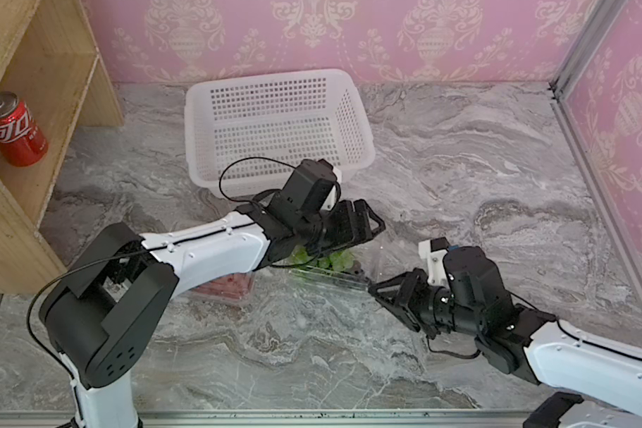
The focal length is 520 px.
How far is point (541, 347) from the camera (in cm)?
60.1
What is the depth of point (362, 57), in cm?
120.2
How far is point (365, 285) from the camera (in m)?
0.85
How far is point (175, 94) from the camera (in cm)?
121.9
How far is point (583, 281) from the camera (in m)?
0.93
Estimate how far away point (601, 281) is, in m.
0.92
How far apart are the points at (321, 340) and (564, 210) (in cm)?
54.4
